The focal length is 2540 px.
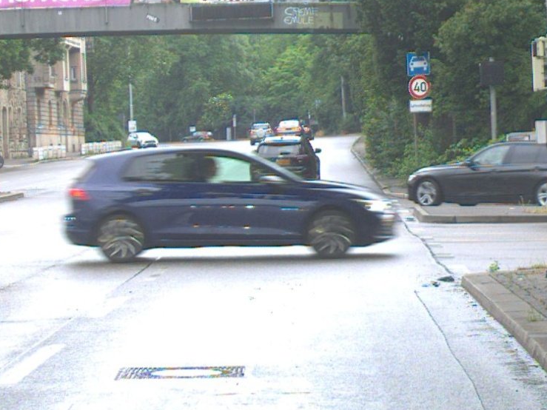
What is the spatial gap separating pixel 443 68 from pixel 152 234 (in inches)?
1346

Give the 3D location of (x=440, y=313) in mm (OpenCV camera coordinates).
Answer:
(1440, 929, 21841)

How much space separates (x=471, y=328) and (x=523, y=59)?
42350mm

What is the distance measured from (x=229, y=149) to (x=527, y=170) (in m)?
19.7

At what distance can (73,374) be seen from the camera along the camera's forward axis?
16.8 metres

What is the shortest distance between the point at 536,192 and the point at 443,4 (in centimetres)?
1426

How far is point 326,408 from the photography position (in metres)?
14.3

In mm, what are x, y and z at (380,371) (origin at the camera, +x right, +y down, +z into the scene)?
(688, 1064, 16387)

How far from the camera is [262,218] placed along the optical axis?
3171 cm

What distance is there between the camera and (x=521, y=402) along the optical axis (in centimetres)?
1429

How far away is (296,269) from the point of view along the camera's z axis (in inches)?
1146

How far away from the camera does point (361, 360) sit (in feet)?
57.2

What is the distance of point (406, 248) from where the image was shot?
34049 millimetres

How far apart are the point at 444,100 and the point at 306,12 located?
478 inches

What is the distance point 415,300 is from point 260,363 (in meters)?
6.40

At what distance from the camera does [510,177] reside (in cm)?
5143

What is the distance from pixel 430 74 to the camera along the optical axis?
213 feet

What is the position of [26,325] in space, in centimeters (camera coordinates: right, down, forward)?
(-205, 99, 2099)
